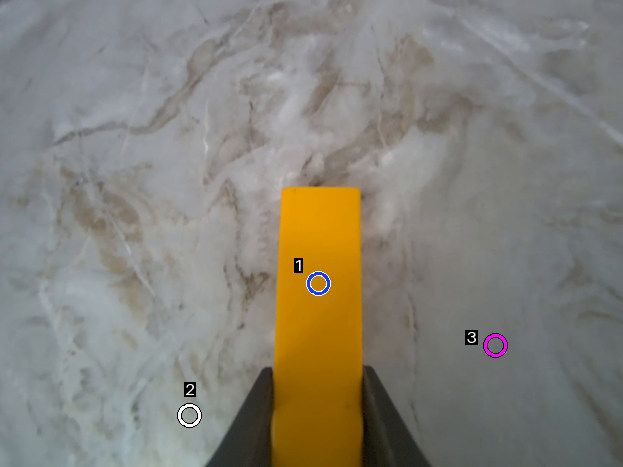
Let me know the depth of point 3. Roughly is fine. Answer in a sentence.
It's 98 mm away.

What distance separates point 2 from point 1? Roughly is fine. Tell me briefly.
Estimated: 68 mm.

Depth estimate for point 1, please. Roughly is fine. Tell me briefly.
Estimated at 90 mm.

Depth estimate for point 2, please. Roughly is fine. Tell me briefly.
Maybe 99 mm.

